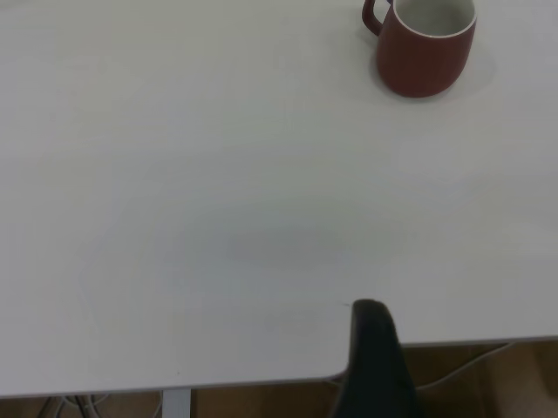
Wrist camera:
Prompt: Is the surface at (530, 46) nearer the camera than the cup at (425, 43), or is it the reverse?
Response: the cup at (425, 43)

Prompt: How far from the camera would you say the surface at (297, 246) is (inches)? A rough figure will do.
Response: 20 in

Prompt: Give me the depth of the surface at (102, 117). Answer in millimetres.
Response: 567 mm

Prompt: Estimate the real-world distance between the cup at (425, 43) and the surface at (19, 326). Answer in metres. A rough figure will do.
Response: 0.45 m

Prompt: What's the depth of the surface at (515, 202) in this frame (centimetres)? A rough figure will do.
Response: 52 cm

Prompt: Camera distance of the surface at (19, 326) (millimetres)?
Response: 470 mm

